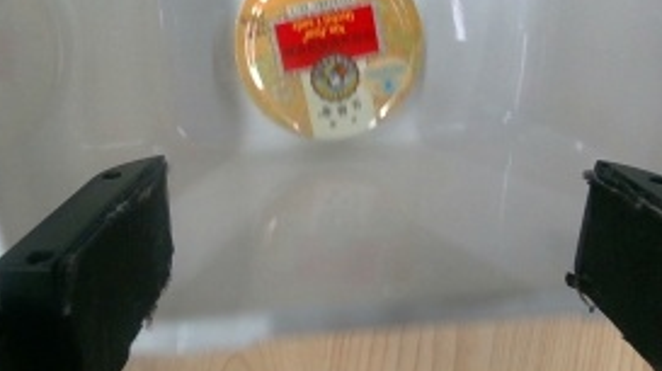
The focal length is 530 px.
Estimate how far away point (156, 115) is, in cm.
21.6
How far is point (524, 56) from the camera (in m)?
0.224
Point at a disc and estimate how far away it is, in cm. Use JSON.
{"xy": [331, 40], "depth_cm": 20.3}
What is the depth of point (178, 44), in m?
0.216
